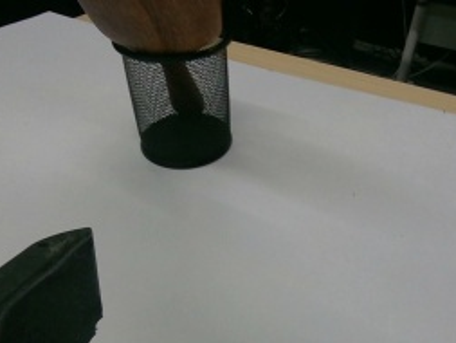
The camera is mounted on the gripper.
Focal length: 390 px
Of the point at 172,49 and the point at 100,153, the point at 172,49 is higher.
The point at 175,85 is 7.4cm above the tabletop.
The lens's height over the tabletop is 20.7cm.
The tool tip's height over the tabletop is 12.3cm.
